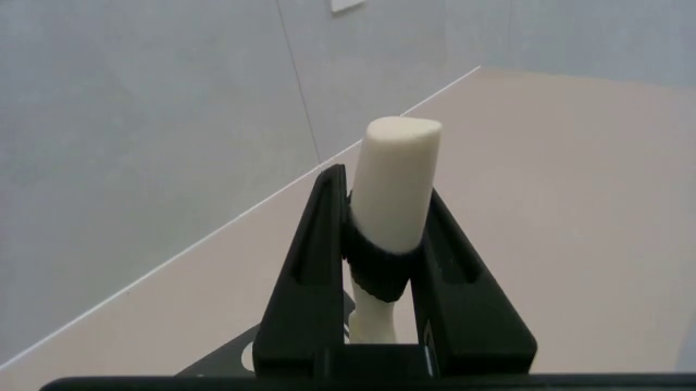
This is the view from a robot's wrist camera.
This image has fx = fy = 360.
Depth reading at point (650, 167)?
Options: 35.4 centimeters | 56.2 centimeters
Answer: 56.2 centimeters
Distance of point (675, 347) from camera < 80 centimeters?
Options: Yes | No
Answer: Yes
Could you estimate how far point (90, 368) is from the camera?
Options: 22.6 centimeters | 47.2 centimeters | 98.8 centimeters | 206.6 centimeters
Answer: 47.2 centimeters
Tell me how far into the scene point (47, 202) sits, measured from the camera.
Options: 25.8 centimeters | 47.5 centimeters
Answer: 47.5 centimeters
